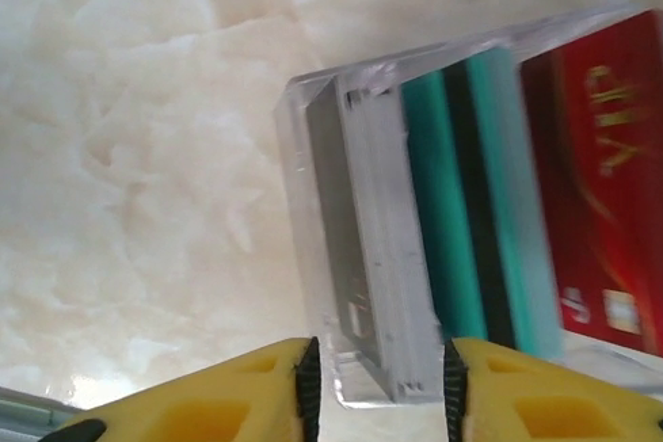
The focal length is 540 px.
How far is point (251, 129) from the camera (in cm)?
21.4
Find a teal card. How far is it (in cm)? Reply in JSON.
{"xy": [438, 183], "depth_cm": 16.0}
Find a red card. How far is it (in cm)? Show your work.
Position in the image: (618, 198)
Endpoints: (588, 37), (642, 350)
Size in pixels = √((642 − 588)² + (350 − 37)²) = 318 px
Physical size ≈ 8.4 cm
Depth = focal length × physical size ÷ size in pixels = 540 × 8.4 ÷ 318 = 14.3 cm
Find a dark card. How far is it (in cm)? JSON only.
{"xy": [334, 224], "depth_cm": 18.1}
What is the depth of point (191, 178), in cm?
21.6
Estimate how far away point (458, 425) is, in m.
0.081
